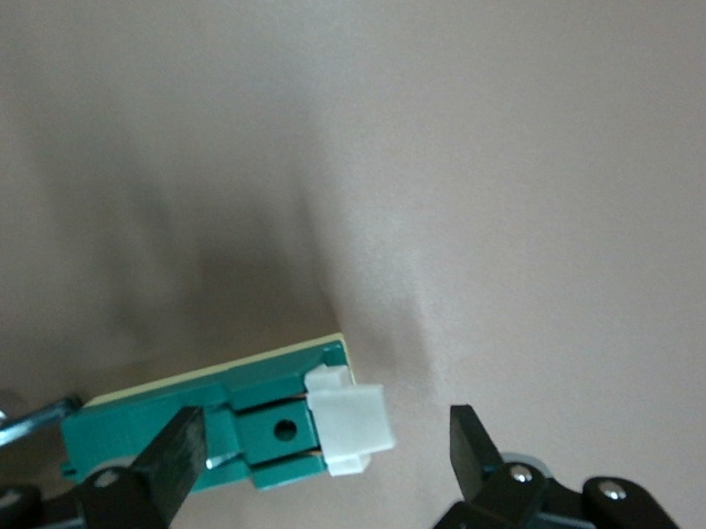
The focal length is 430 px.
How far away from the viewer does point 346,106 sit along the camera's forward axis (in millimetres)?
205

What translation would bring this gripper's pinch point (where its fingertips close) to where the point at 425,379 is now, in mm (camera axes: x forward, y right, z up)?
(49, 45, 3)

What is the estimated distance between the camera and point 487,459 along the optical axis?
11.4 cm

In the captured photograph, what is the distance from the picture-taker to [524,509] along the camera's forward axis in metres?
0.092

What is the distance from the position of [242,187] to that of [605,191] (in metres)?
0.183

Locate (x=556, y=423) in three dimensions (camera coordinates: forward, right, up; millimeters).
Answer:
(220, 104, -82)

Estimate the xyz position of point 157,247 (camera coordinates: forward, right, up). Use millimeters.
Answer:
(200, -93, 9)

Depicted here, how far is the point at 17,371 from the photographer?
196 mm

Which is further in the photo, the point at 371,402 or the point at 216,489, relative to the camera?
the point at 216,489

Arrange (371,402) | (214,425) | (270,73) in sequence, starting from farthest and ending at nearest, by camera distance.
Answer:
(270,73), (214,425), (371,402)

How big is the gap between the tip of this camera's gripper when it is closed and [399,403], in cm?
6.0

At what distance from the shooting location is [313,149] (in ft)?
0.671

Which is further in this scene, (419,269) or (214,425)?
(419,269)

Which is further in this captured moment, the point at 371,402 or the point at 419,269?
the point at 419,269

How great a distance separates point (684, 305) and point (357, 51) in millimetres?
214

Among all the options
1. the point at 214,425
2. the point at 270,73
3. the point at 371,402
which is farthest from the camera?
the point at 270,73

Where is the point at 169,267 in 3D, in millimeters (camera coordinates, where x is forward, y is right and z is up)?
(201, -88, -1)

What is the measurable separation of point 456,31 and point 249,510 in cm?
25.7

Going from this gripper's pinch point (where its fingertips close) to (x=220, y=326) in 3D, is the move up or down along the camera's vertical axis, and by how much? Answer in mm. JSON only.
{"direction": "up", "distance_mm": 31}

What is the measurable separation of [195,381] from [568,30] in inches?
9.69

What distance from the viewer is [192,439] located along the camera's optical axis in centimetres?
14.0

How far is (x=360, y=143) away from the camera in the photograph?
206 millimetres

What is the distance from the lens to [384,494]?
0.701 feet

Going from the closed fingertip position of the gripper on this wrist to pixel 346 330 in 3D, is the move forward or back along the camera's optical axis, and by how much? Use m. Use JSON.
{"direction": "forward", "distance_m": 0.045}

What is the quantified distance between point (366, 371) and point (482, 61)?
164mm

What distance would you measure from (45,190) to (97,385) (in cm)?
9.4

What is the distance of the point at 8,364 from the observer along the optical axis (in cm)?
19.6
